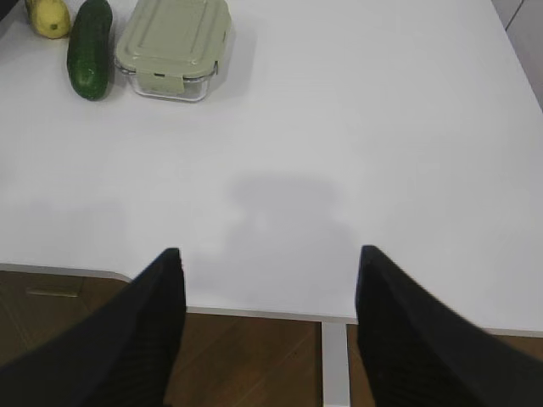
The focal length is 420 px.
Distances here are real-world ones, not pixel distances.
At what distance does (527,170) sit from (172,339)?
452 millimetres

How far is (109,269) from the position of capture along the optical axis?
34.6 centimetres

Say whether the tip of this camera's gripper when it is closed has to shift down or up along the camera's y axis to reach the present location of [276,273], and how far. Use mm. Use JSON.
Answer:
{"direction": "down", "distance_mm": 48}

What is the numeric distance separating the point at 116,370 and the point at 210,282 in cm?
28.2

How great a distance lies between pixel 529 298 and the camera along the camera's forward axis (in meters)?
0.36

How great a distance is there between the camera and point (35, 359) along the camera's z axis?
69 millimetres

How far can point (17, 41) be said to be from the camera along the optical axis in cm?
48.9

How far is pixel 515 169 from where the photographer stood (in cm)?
44.4

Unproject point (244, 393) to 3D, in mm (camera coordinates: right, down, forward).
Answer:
(-67, 483, 983)

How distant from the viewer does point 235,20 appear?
0.55 m

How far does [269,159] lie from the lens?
424 mm

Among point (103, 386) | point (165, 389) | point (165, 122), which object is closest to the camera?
point (103, 386)

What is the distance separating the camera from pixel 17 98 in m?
0.44

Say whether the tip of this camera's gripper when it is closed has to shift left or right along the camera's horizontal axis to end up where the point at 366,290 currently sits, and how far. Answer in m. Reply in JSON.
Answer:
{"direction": "right", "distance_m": 0.025}

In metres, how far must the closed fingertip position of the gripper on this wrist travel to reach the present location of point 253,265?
0.24

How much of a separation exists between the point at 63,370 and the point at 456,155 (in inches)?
17.71

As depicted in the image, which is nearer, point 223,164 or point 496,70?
point 223,164

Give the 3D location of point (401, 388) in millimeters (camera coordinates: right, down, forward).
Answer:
(26, 41, 85)

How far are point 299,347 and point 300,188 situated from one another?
2.503 feet

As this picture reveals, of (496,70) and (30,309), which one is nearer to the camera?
(496,70)

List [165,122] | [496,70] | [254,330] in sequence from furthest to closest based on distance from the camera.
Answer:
1. [254,330]
2. [496,70]
3. [165,122]

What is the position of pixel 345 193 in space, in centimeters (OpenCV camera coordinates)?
(7.1, 0.6, 40.8)

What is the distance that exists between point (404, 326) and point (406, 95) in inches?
17.81

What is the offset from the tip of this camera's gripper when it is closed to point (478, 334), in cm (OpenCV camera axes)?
(3.8, 0.1, -4.5)

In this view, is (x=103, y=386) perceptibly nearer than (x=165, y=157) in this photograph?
Yes

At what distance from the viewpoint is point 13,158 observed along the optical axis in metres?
0.40

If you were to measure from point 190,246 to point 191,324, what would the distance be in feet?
2.50
